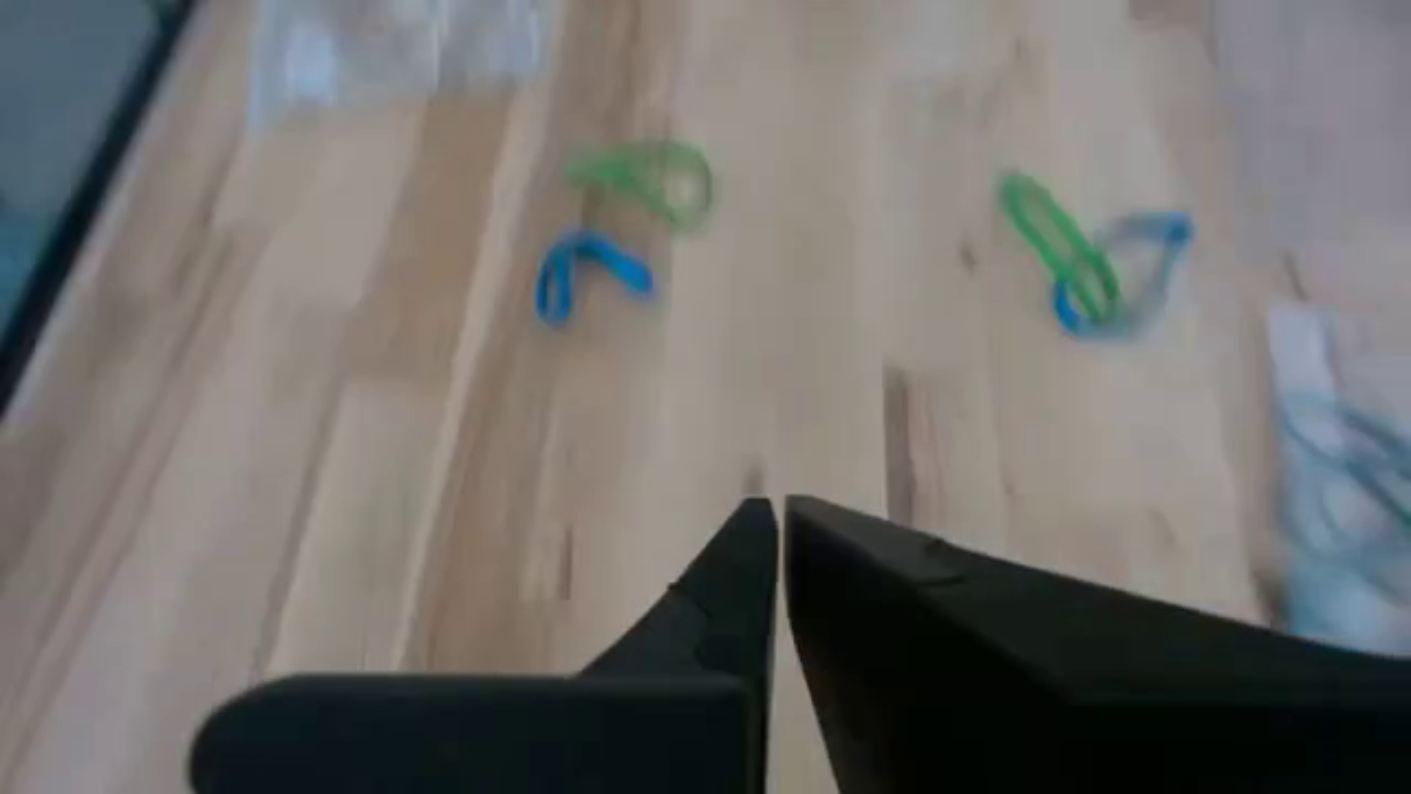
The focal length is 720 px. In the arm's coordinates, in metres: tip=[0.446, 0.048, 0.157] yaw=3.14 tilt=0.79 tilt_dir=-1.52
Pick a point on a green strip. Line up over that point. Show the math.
Green strip: pixel (1074, 261)
Spot straight below the gripper: (761, 639)
Offset right in the picture ~ 0.140 m
Offset up in the picture ~ 0.154 m
Picture right, in the arm's axes = (cos(yaw), sin(yaw)) = (cos(3.14), sin(3.14)) = (-1.000, 0.002)
Picture up, in the arm's axes = (-sin(yaw), cos(yaw)) = (-0.002, -1.000)
Move = offset right * picture right + offset up * picture up = 0.140 * (-1.000, 0.002) + 0.154 * (-0.002, -1.000) = (-0.140, -0.154) m
New position = tip + move = (0.446, 0.048) + (-0.140, -0.154) = (0.306, -0.106) m
Length of the move = sqrt((-0.140)**2 + (-0.154)**2) = 0.208 m
Lined up to begin with (within 0.02 m)? 0.208 >= 0.02, so no
